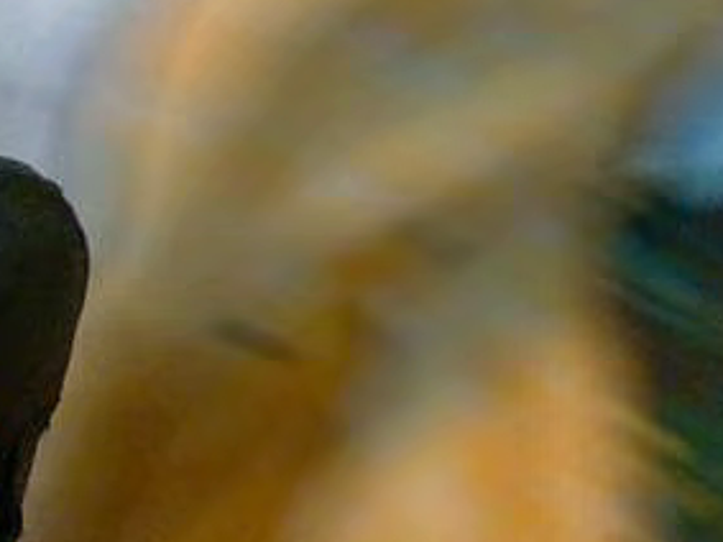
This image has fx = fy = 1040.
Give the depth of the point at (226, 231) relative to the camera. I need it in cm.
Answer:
20.1cm
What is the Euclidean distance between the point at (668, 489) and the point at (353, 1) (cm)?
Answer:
11.4cm
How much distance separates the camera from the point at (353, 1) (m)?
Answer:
0.199m
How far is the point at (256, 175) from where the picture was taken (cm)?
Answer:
20.2cm
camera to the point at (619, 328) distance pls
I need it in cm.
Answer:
23.5cm
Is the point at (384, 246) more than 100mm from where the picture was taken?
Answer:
yes
